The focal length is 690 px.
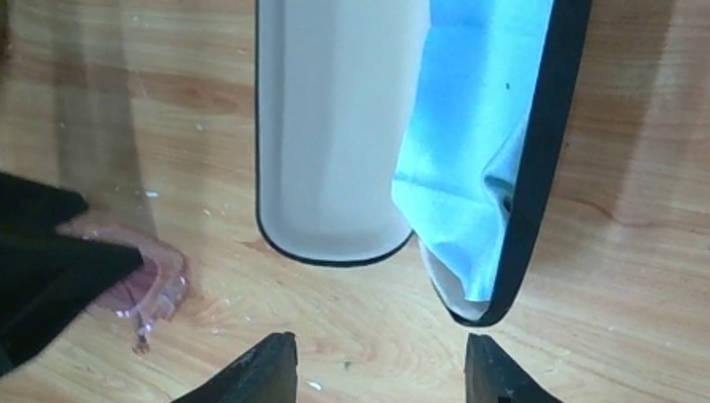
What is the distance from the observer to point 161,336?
37.9cm

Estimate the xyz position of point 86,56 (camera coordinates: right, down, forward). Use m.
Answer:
(-0.130, -0.070, 0.351)

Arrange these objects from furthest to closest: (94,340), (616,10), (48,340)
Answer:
(94,340) > (48,340) > (616,10)

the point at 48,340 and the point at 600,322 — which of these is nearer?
the point at 600,322

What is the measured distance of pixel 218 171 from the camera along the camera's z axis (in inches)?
12.53

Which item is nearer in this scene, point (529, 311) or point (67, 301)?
point (529, 311)

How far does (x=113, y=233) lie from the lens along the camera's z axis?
0.374 metres

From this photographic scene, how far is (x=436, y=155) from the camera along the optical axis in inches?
9.15

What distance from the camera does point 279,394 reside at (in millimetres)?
124

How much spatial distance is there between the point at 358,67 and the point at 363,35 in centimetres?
1.1

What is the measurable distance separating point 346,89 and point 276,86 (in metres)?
0.025

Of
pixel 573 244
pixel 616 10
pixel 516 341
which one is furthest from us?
pixel 516 341

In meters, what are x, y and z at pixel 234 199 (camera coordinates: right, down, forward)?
(-0.054, 0.000, 0.317)

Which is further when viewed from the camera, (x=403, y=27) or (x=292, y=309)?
(x=292, y=309)

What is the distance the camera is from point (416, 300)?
0.893ft

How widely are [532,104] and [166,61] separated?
0.195 m

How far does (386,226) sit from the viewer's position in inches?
10.00

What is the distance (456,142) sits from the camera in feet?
0.751

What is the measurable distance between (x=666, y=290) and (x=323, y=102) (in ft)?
0.427

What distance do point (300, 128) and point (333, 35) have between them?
0.033 meters

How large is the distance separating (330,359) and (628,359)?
0.135 meters

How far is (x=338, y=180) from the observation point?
0.815 feet

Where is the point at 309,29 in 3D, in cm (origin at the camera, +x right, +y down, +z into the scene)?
(-1.4, -5.7, 23.4)
